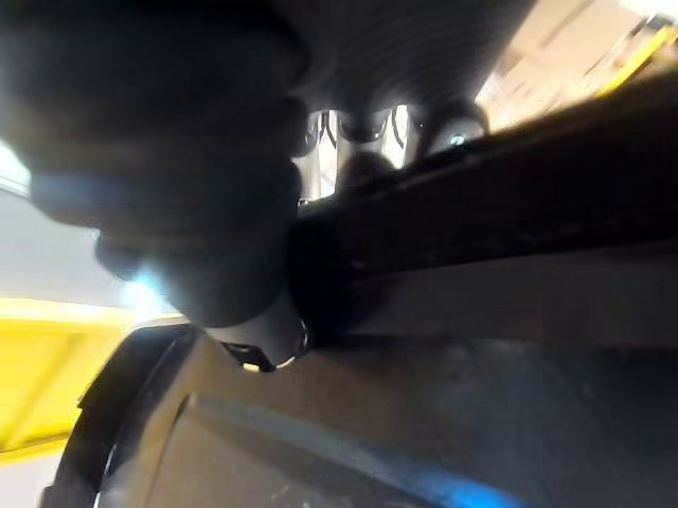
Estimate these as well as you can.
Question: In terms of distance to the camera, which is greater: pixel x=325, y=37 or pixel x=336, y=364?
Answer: Pixel x=336, y=364

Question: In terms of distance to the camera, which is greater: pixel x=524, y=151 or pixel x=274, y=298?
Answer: Pixel x=274, y=298

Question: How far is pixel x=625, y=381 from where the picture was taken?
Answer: 6.2 cm

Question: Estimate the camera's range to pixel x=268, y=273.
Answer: 7.4 cm

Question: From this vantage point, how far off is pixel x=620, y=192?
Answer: 6.2 cm

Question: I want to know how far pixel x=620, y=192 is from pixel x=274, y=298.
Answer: 7.7 cm

